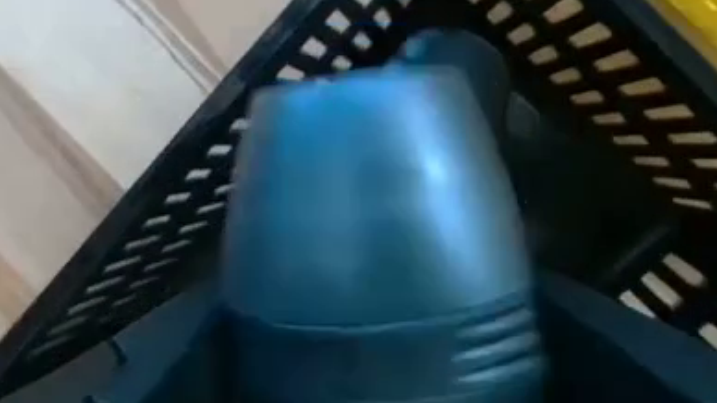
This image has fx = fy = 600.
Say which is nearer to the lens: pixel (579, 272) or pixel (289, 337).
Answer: pixel (289, 337)
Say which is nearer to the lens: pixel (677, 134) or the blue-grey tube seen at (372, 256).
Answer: the blue-grey tube seen at (372, 256)
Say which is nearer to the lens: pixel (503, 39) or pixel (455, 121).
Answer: pixel (455, 121)
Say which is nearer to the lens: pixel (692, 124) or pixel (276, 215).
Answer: pixel (276, 215)
